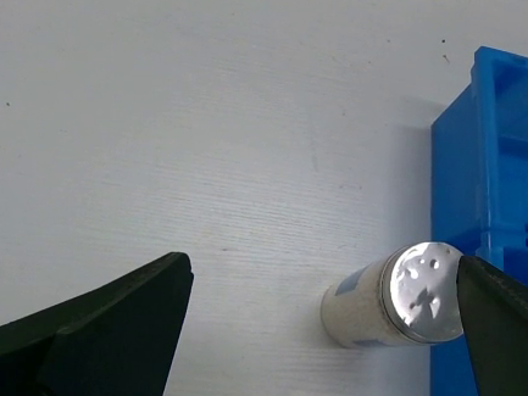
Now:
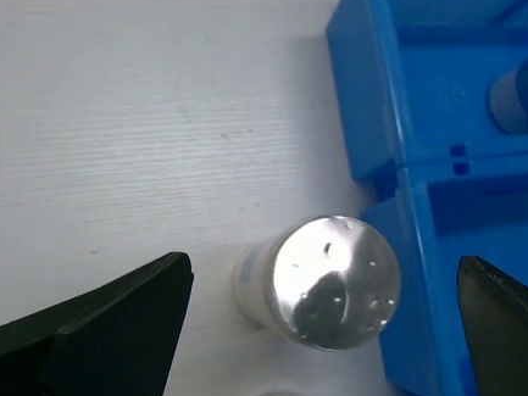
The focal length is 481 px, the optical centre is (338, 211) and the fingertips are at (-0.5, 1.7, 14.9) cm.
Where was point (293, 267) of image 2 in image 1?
[407, 272]
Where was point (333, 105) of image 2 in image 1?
[427, 183]
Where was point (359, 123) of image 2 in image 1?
[449, 199]
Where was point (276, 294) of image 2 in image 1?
[391, 289]
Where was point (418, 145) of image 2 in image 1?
[501, 217]
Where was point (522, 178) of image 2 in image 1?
out of view
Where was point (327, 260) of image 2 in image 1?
[432, 271]
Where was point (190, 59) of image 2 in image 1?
[327, 125]
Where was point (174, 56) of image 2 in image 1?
[316, 120]
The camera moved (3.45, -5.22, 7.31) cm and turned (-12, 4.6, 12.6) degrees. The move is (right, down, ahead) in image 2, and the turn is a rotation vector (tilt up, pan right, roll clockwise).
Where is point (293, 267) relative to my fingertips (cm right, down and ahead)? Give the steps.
Same point in image 1: (407, 272)
Lens distortion: small
Without the rotation = (407, 272) rotated by (12, -4.6, -12.6) degrees = (369, 159)
Disparity in y = 159 - 267 = -108 px
Pixels from centre = 159 - 211 = -52 px
Depth = (focal length · move down - pixels from centre · move ahead) / disparity = (481 · (-5.22) - (-52) · 7.31) / (-108) = (-2510.82 - (-380.12)) / (-108) = -2130.7 / (-108) = 19.7 cm
Right of the camera = (x - centre x) · depth / focal length = (293 - 338) · 19.7 / 481 = -1.8 cm
Down from the camera = (y - centre y) · depth / focal length = (267 - 211) · 19.7 / 481 = 2.3 cm
From the fingertips = (right, down, depth) - fingertips = (-1.8, 2.3, 19.7) - (-0.5, 1.7, 14.9) = (-1.3, 0.6, 4.8) cm
Between the fingers? no
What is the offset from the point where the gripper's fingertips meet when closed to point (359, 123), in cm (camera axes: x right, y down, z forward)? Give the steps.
Same point in image 1: (449, 199)
Lens distortion: small
Without the rotation = (449, 199) rotated by (12, -4.6, -12.6) degrees = (396, 77)
Disparity in y = 77 - 123 = -46 px
Pixels from centre = 77 - 211 = -134 px
Depth = (focal length · move down - pixels from centre · move ahead) / disparity = (481 · (-5.22) - (-134) · 7.31) / (-46) = (-2510.82 - (-979.54)) / (-46) = -1531.28 / (-46) = 33.3 cm
Right of the camera = (x - centre x) · depth / focal length = (359 - 338) · 33.3 / 481 = 1.5 cm
Down from the camera = (y - centre y) · depth / focal length = (123 - 211) · 33.3 / 481 = -6.1 cm
From the fingertips = (right, down, depth) - fingertips = (1.5, -6.1, 33.3) - (-0.5, 1.7, 14.9) = (2.0, -7.8, 18.4) cm
Between the fingers? no
